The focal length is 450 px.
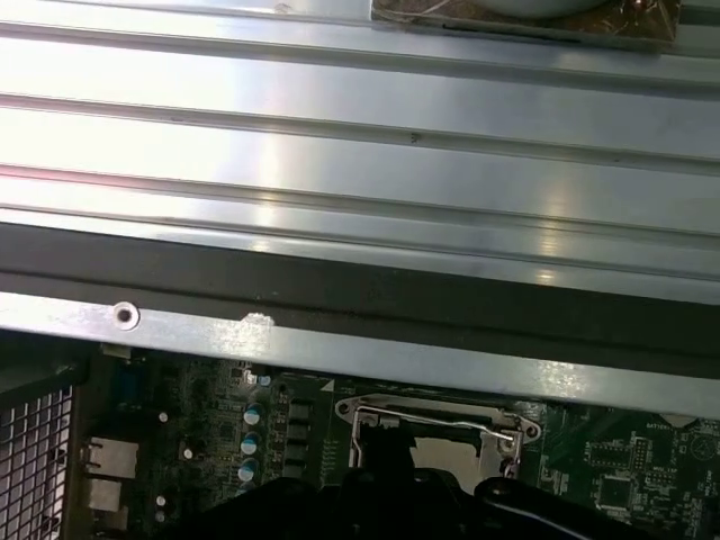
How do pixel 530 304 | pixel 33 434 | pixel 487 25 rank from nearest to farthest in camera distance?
1. pixel 530 304
2. pixel 33 434
3. pixel 487 25

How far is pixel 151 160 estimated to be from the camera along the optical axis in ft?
0.795

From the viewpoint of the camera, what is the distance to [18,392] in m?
0.159

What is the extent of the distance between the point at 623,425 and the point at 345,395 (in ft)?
0.461

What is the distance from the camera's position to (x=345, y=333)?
74mm

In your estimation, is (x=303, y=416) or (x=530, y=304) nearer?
(x=530, y=304)

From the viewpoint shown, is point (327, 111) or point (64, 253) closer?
point (64, 253)

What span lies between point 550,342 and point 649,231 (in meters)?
0.218

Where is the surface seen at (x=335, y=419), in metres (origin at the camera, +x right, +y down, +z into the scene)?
(-0.011, 0.073, 0.227)

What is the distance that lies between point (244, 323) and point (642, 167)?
252 millimetres

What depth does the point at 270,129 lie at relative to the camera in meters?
0.247

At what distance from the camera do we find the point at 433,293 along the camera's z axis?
72mm

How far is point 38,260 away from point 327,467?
0.611 ft

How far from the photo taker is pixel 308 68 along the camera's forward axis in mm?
245

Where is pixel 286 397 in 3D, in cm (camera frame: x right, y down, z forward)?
(-3.7, 6.2, 22.8)

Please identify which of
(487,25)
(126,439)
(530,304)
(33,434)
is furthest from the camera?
(487,25)

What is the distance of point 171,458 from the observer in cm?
23.1

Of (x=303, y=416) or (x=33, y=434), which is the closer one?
(x=33, y=434)

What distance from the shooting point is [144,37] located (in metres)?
0.242

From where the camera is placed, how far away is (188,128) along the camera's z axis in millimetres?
243

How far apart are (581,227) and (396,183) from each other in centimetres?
10.5

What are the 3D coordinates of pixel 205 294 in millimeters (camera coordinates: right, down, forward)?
(-25, 3, 74)

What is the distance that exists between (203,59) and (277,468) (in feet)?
0.730
